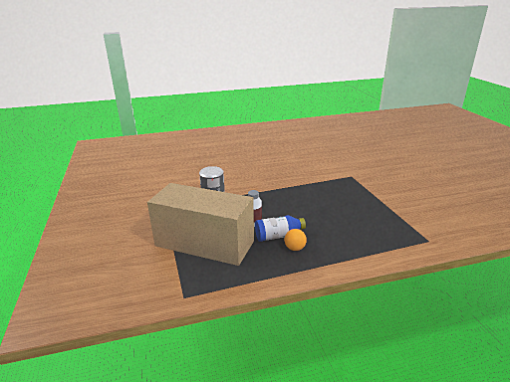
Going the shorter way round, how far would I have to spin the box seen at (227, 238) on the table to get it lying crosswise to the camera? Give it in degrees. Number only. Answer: 20
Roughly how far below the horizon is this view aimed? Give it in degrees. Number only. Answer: 29
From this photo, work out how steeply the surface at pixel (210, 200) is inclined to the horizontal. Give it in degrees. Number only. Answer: 0
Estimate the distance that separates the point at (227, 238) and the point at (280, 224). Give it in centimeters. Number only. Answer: 16.7
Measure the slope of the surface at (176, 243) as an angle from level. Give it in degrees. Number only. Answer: 90
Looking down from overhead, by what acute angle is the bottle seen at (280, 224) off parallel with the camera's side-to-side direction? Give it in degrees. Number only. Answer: 15
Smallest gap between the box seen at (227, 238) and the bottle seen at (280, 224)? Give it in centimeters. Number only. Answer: 1.2
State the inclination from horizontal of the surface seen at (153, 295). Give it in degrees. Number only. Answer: 0
